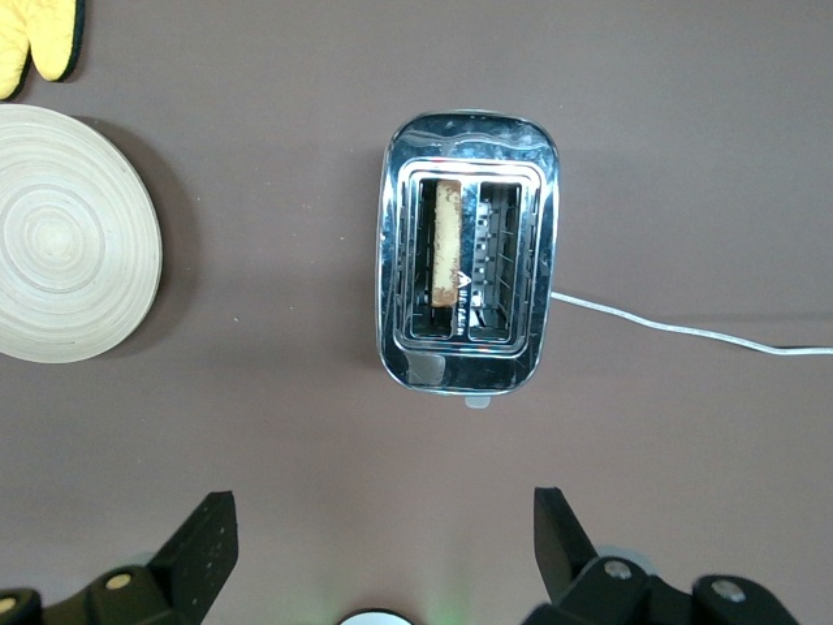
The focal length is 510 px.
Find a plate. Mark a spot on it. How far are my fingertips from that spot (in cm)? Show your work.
Where the fingertips would meet: at (386, 498), depth ≈ 16.4 cm
Plate: at (80, 227), depth ≈ 61.6 cm
Forward = object depth - fingertip depth = 61.6 - 16.4 = 45.2 cm
Right of the fingertips ≈ -40.9 cm
Down from the fingertips ≈ -16.8 cm
Straight-line distance = √(forward² + right² + down²) = √(45.2² + (-40.9)² + (-16.8)²) = 63.2 cm
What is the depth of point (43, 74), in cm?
58.5
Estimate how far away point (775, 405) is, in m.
0.643
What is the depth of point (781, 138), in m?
0.579
